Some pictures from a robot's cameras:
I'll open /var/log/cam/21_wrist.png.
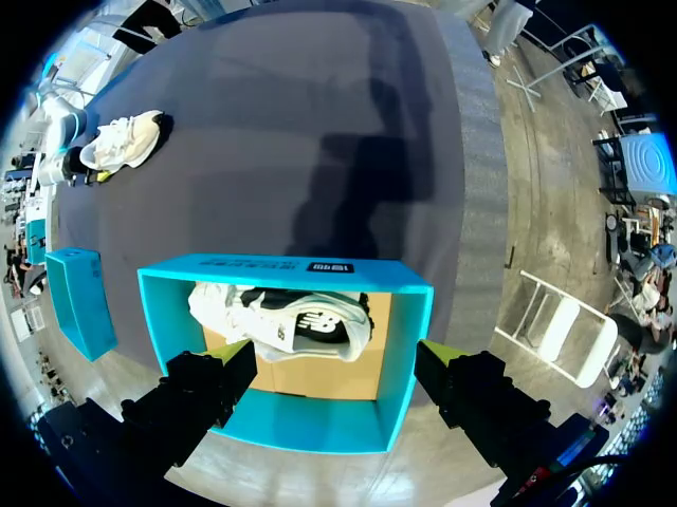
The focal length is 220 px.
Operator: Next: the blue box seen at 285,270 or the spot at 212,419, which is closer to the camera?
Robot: the spot at 212,419
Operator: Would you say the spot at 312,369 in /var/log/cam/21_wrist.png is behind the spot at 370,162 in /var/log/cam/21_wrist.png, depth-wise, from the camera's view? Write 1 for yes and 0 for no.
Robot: 1
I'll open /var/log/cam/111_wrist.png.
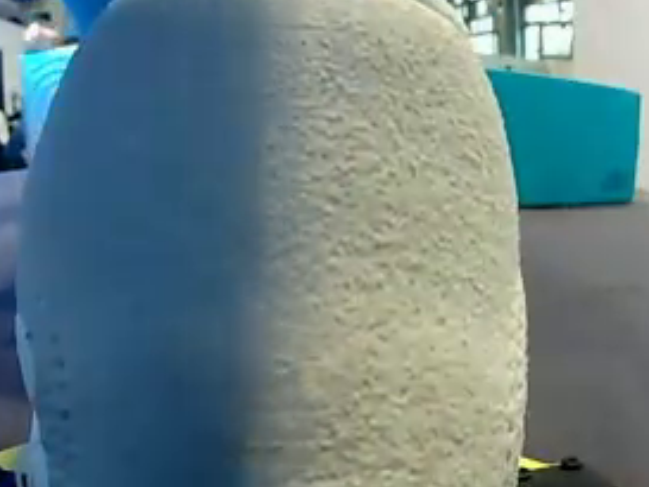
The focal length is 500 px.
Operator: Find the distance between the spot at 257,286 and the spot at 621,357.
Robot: about 22.3 cm
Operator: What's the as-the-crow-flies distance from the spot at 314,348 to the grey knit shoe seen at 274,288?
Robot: about 0.7 cm
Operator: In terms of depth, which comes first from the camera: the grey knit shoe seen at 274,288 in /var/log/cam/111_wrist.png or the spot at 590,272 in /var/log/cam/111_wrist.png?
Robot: the grey knit shoe seen at 274,288 in /var/log/cam/111_wrist.png
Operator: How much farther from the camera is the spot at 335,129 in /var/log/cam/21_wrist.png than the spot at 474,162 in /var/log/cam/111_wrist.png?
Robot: 25.0 cm
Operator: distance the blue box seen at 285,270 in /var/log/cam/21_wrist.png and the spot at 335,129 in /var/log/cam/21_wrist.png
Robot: about 23.2 cm
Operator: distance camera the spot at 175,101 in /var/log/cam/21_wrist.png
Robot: about 29.6 cm
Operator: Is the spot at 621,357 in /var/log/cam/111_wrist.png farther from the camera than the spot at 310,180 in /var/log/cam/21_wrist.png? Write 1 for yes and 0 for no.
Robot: 0
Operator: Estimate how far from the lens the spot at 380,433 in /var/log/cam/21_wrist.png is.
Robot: about 29.8 cm
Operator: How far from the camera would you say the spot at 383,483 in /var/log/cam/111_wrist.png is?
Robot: about 4.8 cm
